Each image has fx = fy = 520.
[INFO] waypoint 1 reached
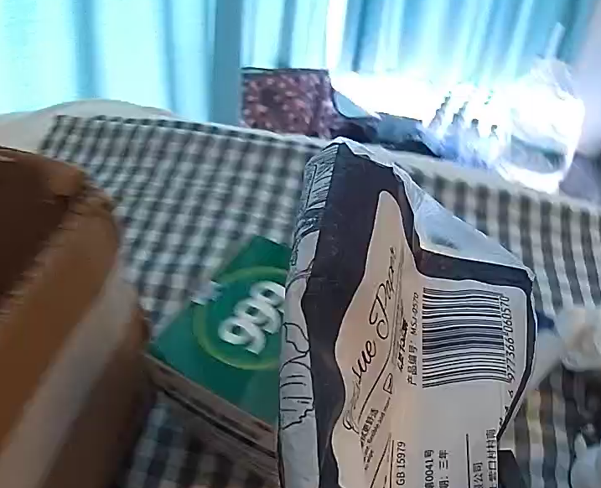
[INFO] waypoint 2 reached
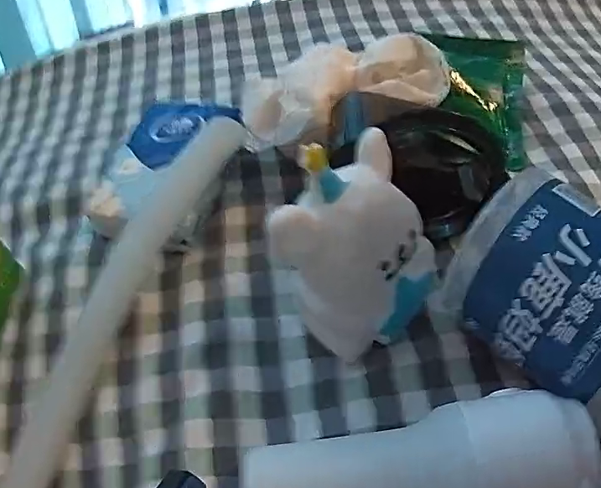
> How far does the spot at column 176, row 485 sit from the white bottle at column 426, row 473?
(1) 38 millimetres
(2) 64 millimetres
2
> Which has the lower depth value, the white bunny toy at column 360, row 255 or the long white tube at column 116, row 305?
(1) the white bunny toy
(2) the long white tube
1
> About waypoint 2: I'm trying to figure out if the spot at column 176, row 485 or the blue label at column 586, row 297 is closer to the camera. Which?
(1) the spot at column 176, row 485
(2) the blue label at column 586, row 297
1
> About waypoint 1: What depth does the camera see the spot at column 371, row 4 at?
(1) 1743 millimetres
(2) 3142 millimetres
1
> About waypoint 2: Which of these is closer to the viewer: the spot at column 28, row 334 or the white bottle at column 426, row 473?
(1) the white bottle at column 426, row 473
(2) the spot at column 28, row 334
1
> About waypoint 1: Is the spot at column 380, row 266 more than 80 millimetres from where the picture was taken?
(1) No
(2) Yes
2
